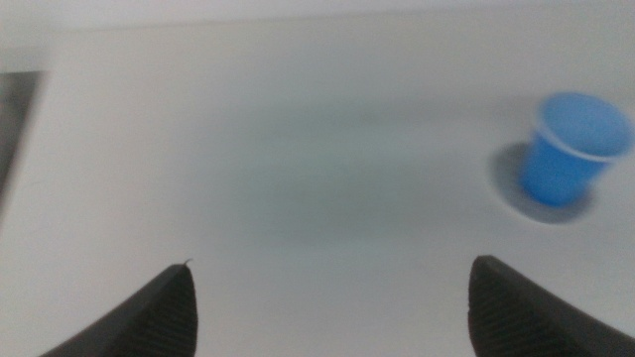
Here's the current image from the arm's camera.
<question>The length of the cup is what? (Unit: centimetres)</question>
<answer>Approx. 9.2 centimeters</answer>
